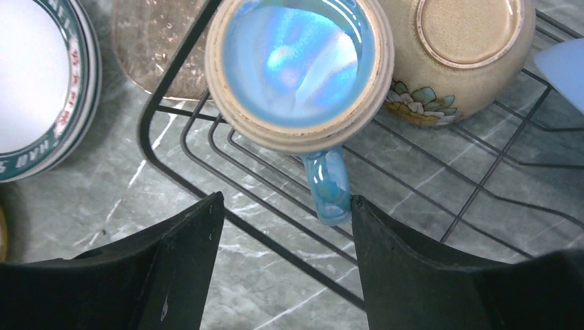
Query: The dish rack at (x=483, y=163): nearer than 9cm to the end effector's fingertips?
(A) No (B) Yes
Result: A
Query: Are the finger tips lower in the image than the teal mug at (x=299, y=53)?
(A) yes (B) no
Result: A
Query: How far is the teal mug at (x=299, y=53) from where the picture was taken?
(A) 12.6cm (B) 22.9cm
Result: A
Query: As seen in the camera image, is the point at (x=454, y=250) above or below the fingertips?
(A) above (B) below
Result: B
